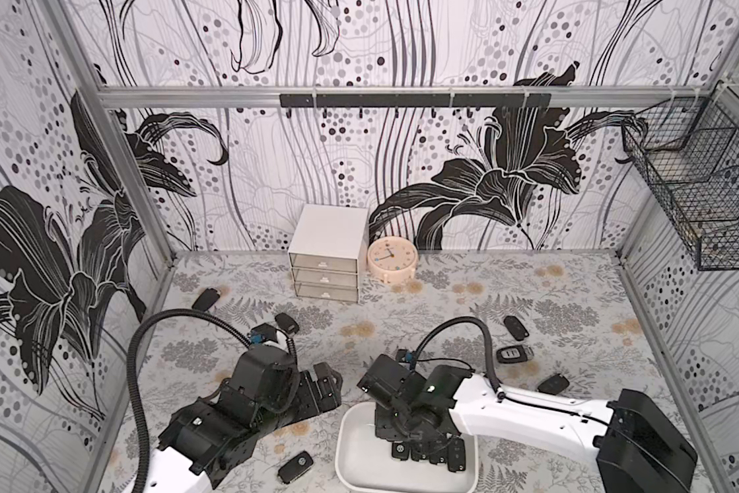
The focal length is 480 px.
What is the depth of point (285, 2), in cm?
82.6
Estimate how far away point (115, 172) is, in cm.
103.6
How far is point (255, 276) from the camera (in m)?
1.19
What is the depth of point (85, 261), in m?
0.93
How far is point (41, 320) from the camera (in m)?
0.81
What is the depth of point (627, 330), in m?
1.08
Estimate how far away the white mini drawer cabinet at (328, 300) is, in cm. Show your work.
Edges: (296, 297), (359, 303)
Physical size ≈ 15.5 cm
Apparent size = √((359 − 296)² + (303 − 297)²) = 63 px
Distance = focal length × physical size ÷ apparent size = 480 × 15.5 ÷ 63 = 118.1 cm
